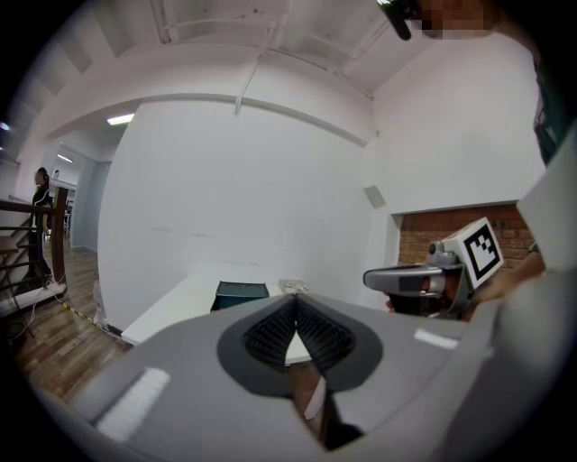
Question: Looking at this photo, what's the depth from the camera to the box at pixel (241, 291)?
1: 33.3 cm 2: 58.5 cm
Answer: 2

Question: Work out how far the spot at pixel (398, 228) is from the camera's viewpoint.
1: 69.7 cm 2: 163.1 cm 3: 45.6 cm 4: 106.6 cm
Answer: 4

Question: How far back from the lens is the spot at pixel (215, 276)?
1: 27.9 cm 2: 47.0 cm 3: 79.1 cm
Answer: 3

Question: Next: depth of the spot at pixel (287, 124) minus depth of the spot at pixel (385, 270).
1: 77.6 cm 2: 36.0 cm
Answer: 1

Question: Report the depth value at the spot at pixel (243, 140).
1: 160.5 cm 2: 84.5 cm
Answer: 2

